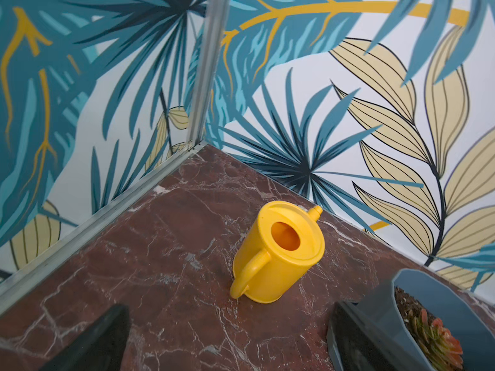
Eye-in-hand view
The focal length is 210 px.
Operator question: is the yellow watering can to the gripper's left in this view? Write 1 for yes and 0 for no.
0
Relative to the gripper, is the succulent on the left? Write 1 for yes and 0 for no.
0
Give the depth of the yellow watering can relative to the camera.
25.4 cm
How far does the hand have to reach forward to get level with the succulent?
7.9 cm
